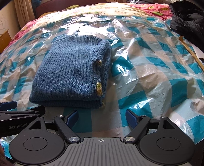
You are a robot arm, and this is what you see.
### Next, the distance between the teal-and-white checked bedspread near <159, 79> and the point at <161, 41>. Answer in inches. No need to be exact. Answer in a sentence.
The distance from the teal-and-white checked bedspread near <159, 79> to the point at <161, 41> is 11 in.

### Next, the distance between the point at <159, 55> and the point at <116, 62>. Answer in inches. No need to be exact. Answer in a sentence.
The distance from the point at <159, 55> to the point at <116, 62> is 6 in.

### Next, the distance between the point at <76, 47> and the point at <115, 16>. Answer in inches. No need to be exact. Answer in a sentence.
The distance from the point at <76, 47> to the point at <115, 16> is 17 in.

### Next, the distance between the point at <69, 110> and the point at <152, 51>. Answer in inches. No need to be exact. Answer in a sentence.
The distance from the point at <69, 110> to the point at <152, 51> is 12 in.

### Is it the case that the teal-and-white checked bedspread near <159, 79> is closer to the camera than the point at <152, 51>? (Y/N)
Y

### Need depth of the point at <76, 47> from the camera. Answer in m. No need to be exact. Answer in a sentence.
The camera is separated from the point at <76, 47> by 0.24 m.

